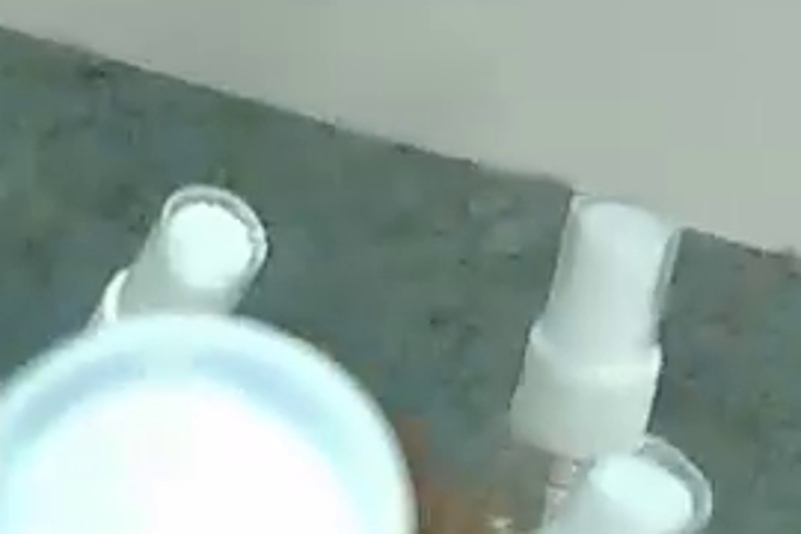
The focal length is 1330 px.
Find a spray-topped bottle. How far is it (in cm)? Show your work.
Position in the image: (203, 253)
Edge pixels: (144, 242), (237, 307)
Apparent size = √((237 - 144)² + (307 - 242)²) = 113 px
Actual size ≈ 1.8 cm
Distance = focal length · actual size / apparent size = 1330 · 1.8 / 113 = 21.2 cm
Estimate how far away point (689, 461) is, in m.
0.360
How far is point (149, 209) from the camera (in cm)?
41.3
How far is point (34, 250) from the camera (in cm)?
40.0
